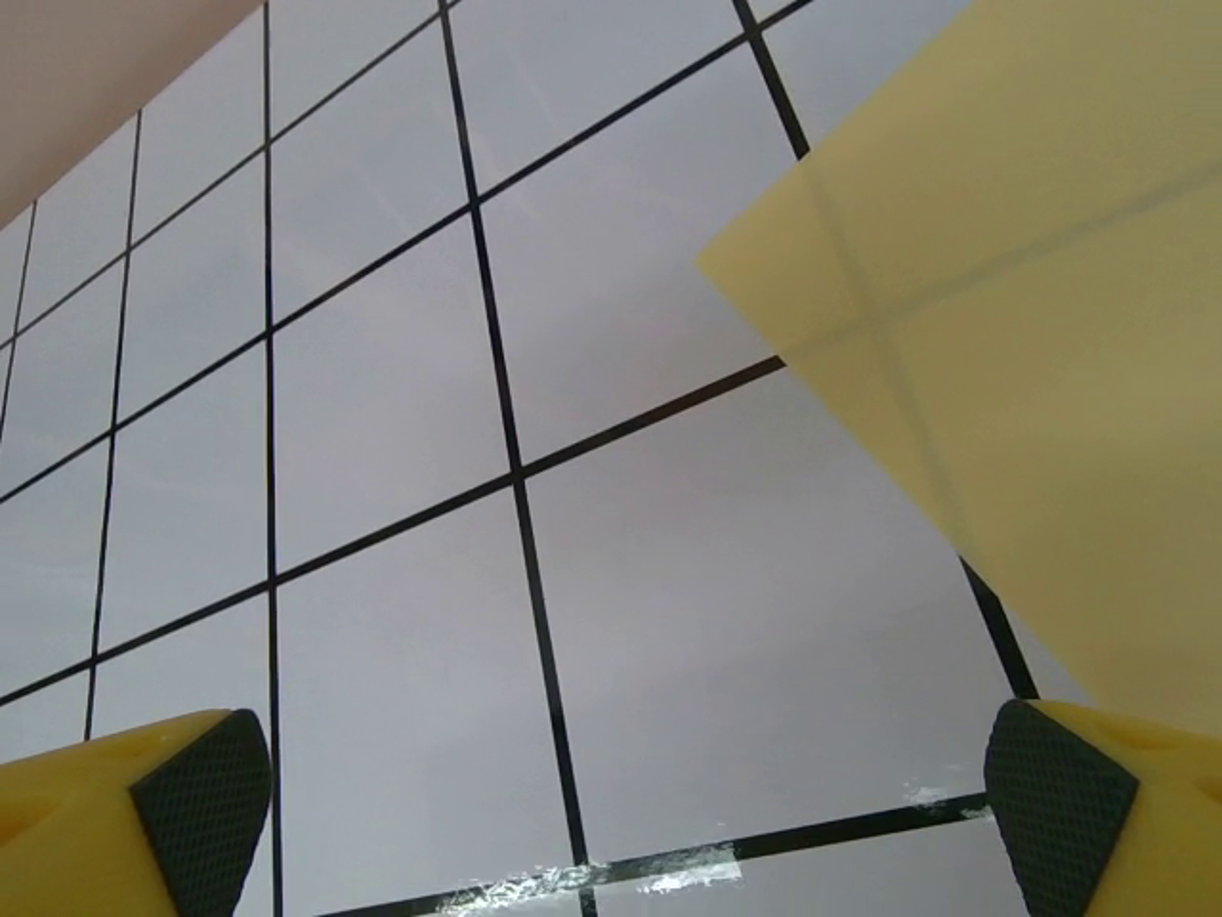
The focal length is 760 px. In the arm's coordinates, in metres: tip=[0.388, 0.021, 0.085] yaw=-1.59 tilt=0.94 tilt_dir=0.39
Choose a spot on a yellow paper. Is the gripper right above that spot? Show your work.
Yellow paper: at (986, 272)
Going straight down, the gripper lands at: (801, 750)
Error right in the picture ~ 0.052 m
Error up in the picture ~ 0.096 m
Picture right, in the arm's axes = (cos(yaw), sin(yaw)) = (cos(-1.59), sin(-1.59)) = (-0.019, -1.000)
Picture up, in the arm's axes = (-sin(yaw), cos(yaw)) = (1.000, -0.019)
Move = error right * picture right + error up * picture up = 0.052 * (-0.019, -1.000) + 0.096 * (1.000, -0.019) = (0.095, -0.054) m
New position = tip + move = (0.388, 0.021) + (0.095, -0.054) = (0.483, -0.033) m
Distance to move = sqrt(0.095**2 + (-0.054)**2) = 0.109 m
Lined up (within 0.02 m)? 0.109 >= 0.02, so no
